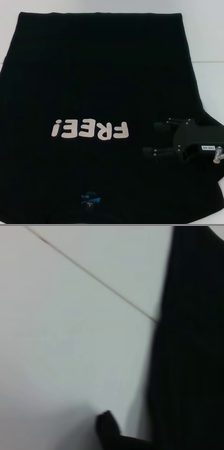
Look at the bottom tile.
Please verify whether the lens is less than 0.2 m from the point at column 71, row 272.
no
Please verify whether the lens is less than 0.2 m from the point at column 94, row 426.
no
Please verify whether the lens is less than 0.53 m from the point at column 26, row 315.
yes
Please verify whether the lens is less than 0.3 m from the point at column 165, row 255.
no
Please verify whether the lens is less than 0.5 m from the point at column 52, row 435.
yes
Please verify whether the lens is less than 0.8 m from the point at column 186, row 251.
yes
